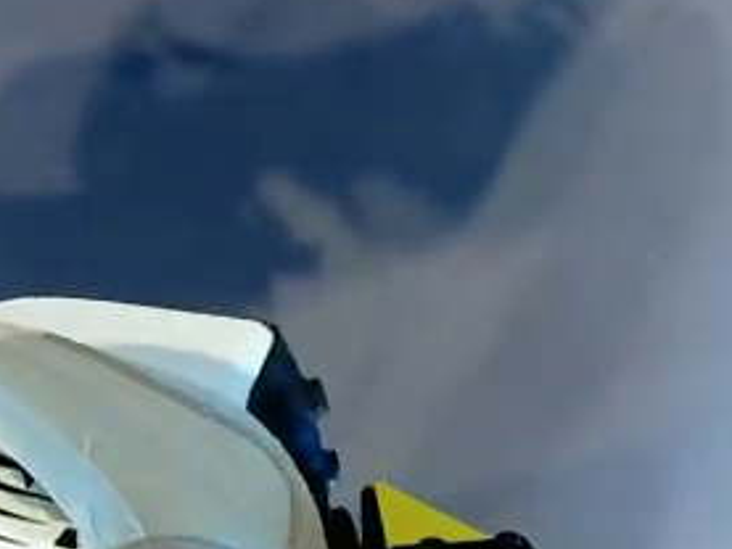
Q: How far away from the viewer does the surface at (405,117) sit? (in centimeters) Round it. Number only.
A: 29
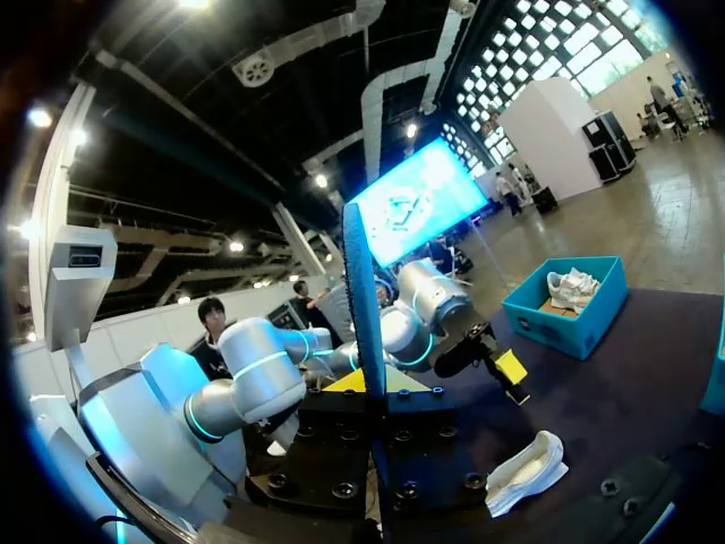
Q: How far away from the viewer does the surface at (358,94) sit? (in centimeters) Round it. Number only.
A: 425
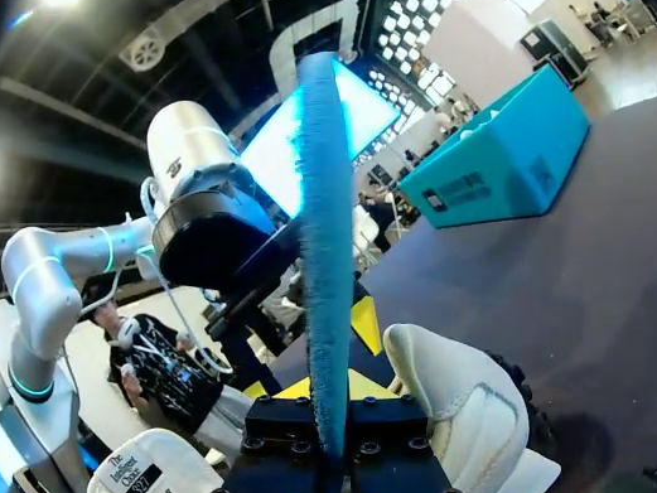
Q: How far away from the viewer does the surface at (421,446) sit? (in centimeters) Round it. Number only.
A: 6
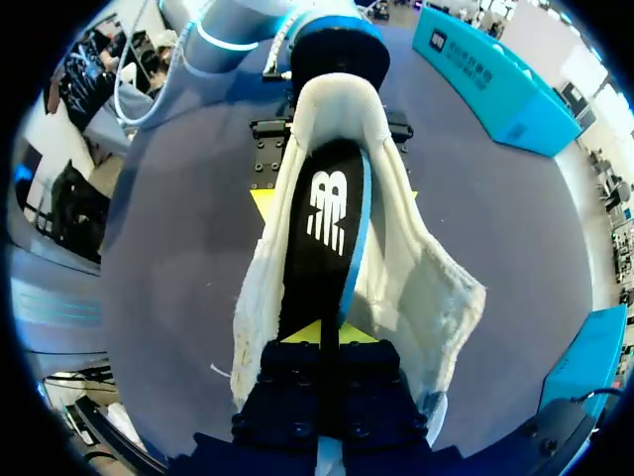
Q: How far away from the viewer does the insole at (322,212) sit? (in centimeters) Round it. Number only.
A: 11
